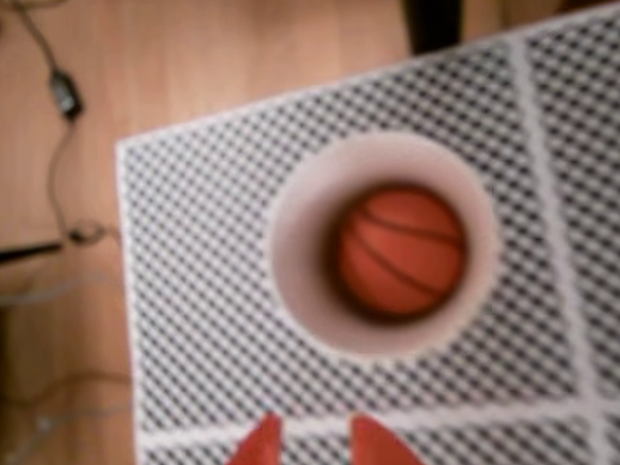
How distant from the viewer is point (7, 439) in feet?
3.53

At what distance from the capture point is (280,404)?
0.892 ft

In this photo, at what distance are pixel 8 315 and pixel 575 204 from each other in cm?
129.0

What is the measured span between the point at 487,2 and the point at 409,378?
76.5 cm

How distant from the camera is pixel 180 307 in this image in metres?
0.30

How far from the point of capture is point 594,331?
22.0 centimetres

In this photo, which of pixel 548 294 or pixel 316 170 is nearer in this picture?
pixel 316 170

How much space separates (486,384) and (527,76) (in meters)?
0.18

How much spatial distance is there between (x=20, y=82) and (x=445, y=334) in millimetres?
1375

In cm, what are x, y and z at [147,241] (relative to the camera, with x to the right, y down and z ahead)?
(-11.9, 0.6, 31.5)

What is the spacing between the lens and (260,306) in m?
0.28

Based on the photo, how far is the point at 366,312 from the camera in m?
0.21

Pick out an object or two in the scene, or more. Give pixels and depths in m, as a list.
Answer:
- cream-white cup [304,279]: 0.196 m
- wooden floor [232,29]: 0.951 m
- basketball [401,248]: 0.191 m

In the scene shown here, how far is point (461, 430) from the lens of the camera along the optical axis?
0.777 ft

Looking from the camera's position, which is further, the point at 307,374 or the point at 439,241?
the point at 307,374

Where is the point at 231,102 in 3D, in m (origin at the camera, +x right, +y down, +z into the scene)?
(-0.174, -0.290, 0.937)

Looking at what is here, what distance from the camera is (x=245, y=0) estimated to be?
94.6 centimetres

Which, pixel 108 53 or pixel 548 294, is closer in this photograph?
pixel 548 294
